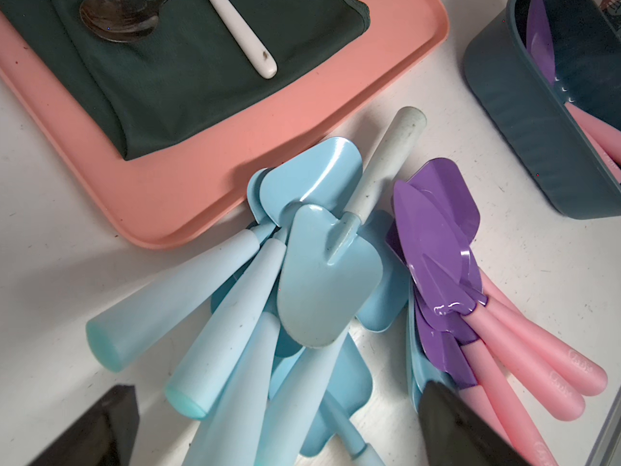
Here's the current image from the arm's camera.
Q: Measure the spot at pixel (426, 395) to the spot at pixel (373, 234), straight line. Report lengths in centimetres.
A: 16.4 centimetres
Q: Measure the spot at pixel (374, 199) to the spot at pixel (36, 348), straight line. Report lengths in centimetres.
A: 22.7 centimetres
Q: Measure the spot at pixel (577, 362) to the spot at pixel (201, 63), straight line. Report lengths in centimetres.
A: 35.1 centimetres
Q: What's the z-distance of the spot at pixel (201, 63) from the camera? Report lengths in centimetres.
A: 22.9 centimetres
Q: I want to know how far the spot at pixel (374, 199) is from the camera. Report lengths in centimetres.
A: 24.3 centimetres
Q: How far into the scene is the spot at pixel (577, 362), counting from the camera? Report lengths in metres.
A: 0.270 metres
